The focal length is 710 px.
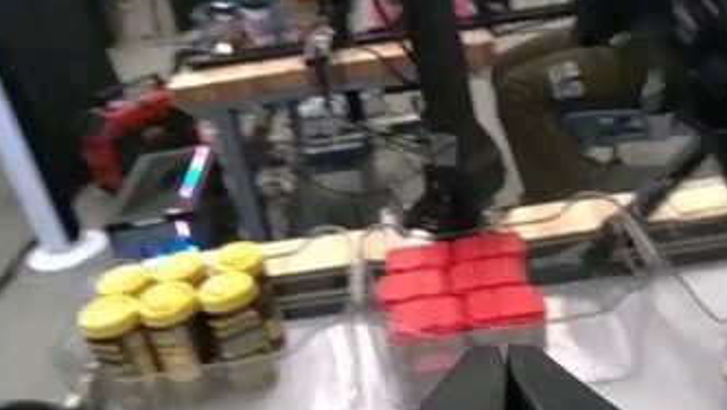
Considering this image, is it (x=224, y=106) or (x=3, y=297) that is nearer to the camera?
(x=224, y=106)

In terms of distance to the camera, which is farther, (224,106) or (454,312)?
(224,106)

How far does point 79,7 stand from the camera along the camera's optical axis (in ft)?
11.160

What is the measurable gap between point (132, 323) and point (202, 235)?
1316 millimetres

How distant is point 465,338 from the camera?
56.5 cm

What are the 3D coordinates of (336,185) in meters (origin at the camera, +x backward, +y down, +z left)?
(-2.718, -0.070, 0.095)

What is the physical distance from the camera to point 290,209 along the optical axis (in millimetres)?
2467

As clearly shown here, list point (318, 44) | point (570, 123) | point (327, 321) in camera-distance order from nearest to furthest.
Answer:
1. point (327, 321)
2. point (318, 44)
3. point (570, 123)

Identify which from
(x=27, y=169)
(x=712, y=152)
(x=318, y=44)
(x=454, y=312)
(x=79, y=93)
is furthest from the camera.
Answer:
(x=79, y=93)

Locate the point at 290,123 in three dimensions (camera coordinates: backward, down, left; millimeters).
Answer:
(-2763, -302, 268)

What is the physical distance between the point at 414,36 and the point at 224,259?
0.270 m

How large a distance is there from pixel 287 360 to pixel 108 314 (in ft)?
0.558

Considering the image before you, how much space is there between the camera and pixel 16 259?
3011 mm

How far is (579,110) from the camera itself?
1.902 metres

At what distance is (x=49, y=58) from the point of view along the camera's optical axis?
10.224ft

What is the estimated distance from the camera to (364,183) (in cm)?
275.3

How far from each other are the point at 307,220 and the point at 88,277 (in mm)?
898

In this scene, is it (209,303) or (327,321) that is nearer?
(209,303)

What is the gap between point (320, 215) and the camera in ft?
8.321

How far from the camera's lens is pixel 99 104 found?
11.230 ft

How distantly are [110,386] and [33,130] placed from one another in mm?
2444

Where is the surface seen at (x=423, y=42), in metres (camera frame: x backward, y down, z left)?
(-0.657, -0.147, -0.057)

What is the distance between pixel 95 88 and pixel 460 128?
10.171 ft
